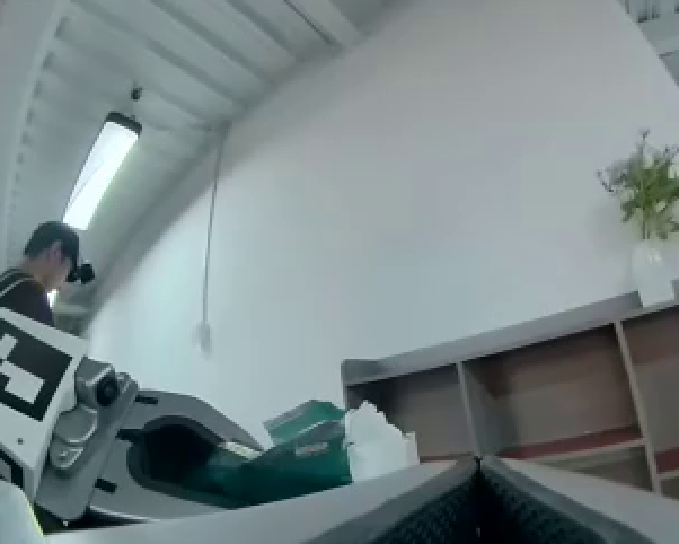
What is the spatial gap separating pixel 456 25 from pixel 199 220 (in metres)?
1.65

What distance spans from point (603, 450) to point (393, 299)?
2.110ft

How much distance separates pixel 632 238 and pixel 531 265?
239 millimetres

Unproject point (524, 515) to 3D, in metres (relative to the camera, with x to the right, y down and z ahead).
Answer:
(0.039, 0.059, 0.061)

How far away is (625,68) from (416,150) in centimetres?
65.8

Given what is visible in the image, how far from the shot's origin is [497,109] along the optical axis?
2.817 feet

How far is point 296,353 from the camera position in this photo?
1175 mm

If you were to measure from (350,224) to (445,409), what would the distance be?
652mm

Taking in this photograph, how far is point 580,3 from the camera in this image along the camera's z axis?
75.1 centimetres

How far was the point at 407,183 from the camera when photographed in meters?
1.01

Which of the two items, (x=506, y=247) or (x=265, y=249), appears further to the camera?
(x=265, y=249)

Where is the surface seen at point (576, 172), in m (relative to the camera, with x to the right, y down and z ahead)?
(0.534, -0.253, 0.653)

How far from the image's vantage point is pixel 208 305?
67.56 inches

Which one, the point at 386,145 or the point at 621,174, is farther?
the point at 386,145

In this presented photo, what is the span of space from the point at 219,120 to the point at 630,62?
225.4 centimetres

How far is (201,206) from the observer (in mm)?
2098

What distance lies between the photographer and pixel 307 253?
1253 millimetres

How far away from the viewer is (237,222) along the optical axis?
1703 millimetres

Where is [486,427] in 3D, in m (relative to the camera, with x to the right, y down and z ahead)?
(0.277, 0.321, 0.603)

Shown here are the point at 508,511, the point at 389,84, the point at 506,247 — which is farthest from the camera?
the point at 389,84

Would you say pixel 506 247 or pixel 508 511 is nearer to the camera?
pixel 508 511

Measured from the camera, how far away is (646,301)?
430 millimetres

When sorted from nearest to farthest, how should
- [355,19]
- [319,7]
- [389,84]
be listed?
[389,84] → [319,7] → [355,19]
